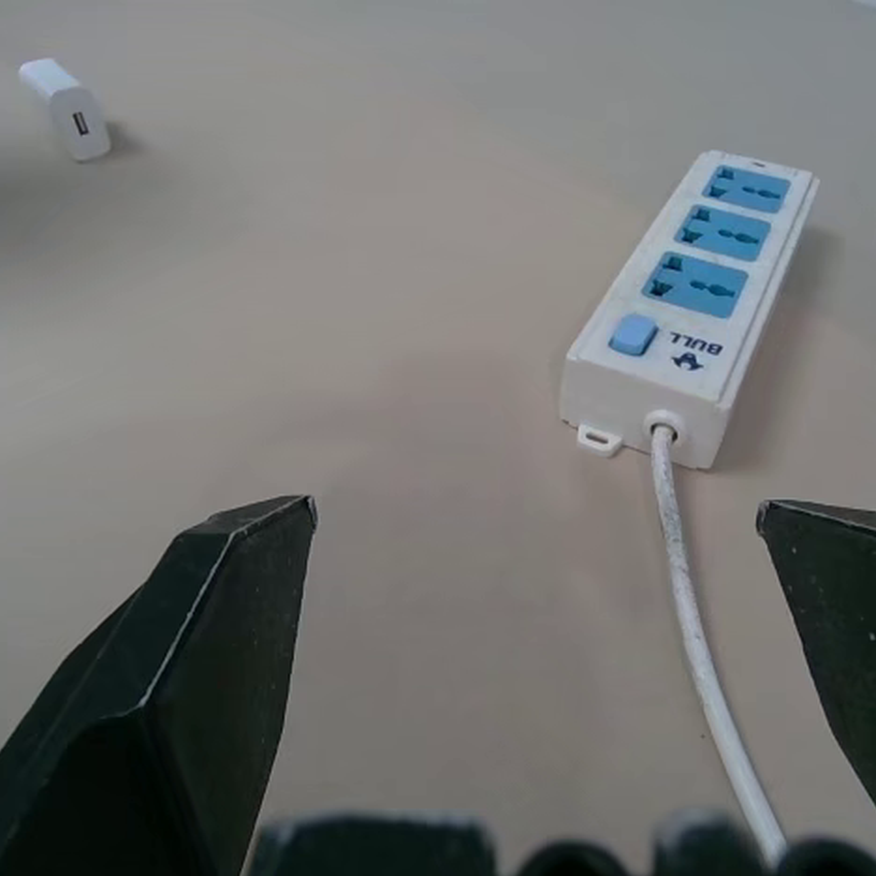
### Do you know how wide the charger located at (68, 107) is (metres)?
0.024 metres.

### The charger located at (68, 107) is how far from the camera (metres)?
0.386 metres.

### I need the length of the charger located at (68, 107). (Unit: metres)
0.062 metres.

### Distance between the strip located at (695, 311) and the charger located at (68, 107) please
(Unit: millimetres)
344 millimetres.

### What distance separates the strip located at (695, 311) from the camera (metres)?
0.265 metres.

